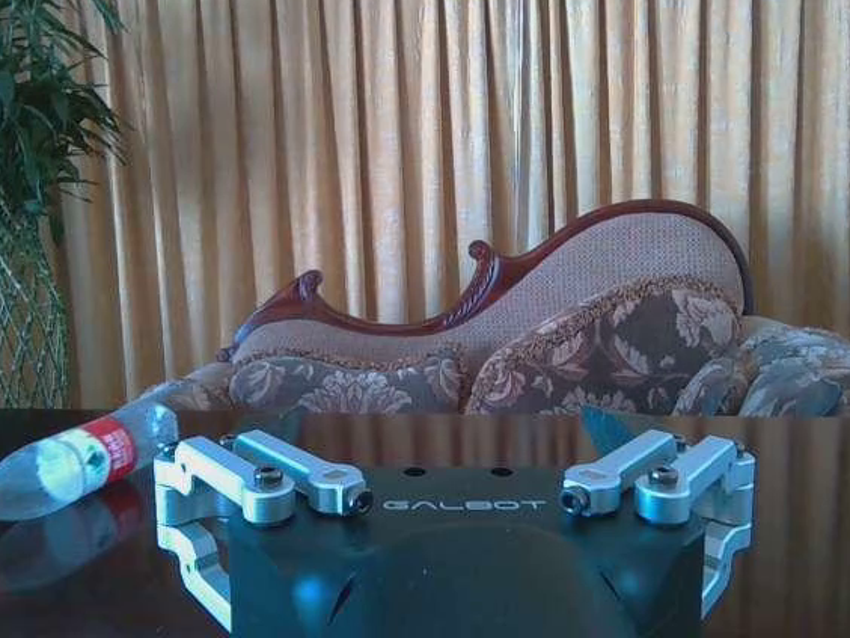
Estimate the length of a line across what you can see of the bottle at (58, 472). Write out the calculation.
True size ≈ 6.1 cm
Edge pixels: (42, 439), (72, 501)
Apparent size = √((72 - 42)² + (501 - 439)²) = 69 px
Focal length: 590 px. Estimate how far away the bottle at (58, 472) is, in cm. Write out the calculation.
Distance = focal length × true size / apparent size = 590 × 6.1 / 69 = 52.2 cm
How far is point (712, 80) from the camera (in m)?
2.250
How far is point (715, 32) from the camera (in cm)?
222.9
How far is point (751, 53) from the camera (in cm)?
221.0
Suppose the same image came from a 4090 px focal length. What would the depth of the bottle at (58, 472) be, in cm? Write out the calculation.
Distance = focal length × true size / apparent size = 4090 × 6.1 / 69 = 361.6 cm
